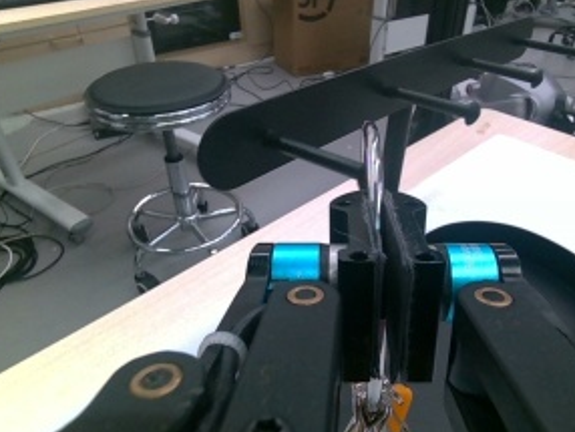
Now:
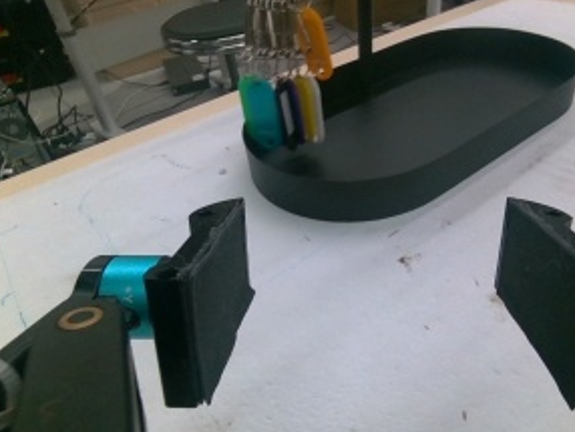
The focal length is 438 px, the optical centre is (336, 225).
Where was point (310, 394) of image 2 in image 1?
out of view
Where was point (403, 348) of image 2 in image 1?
out of view
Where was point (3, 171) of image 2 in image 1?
out of view
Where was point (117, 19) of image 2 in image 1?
[30, 60]
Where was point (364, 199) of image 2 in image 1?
out of view
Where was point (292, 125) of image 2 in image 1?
out of view
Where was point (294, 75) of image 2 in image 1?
hidden
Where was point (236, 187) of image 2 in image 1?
out of view
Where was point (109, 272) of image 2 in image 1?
on the gripper
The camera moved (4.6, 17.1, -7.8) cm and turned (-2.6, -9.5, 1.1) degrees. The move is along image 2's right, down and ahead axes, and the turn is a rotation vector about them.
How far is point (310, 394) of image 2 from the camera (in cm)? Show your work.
Match in image 1: out of view, so can't triangulate
Estimated depth ≈ 18.2 cm
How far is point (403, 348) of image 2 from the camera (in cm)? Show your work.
Match in image 1: out of view, so can't triangulate
Estimated depth ≈ 19.5 cm
